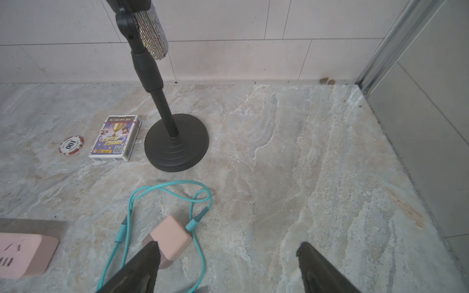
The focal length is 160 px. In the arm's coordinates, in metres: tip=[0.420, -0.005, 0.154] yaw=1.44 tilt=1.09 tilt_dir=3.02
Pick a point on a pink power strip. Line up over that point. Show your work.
Pink power strip: pixel (36, 245)
Going straight down, the gripper lands at: (231, 268)
Offset right in the picture ≈ -0.245 m
Offset up in the picture ≈ 0.019 m
Picture right, in the arm's axes = (cos(yaw), sin(yaw)) = (cos(1.44), sin(1.44)) = (0.130, 0.991)
Picture up, in the arm's axes = (-sin(yaw), cos(yaw)) = (-0.991, 0.130)
Move = offset right × picture right + offset up × picture up = -0.245 × (0.130, 0.991) + 0.019 × (-0.991, 0.130) = (-0.051, -0.240) m
Target = tip + move = (0.420, -0.005) + (-0.051, -0.240) = (0.369, -0.245) m
Length of the move = √((-0.051)² + (-0.240)²) = 0.245 m
Lined up to begin with (within 0.02 m)? 0.245 ≥ 0.02, so no
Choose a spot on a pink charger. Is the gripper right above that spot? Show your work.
Pink charger: pixel (170, 234)
Going straight down, the gripper lands at: (231, 268)
Offset right in the picture ≈ -0.078 m
Offset up in the picture ≈ 0.032 m
Picture right, in the arm's axes = (cos(yaw), sin(yaw)) = (cos(1.44), sin(1.44)) = (0.130, 0.991)
Picture up, in the arm's axes = (-sin(yaw), cos(yaw)) = (-0.991, 0.130)
Move = offset right × picture right + offset up × picture up = -0.078 × (0.130, 0.991) + 0.032 × (-0.991, 0.130) = (-0.042, -0.073) m
Target = tip + move = (0.420, -0.005) + (-0.042, -0.073) = (0.378, -0.078) m
Length of the move = √((-0.042)² + (-0.073)²) = 0.084 m
Lined up (within 0.02 m)? 0.084 ≥ 0.02, so no
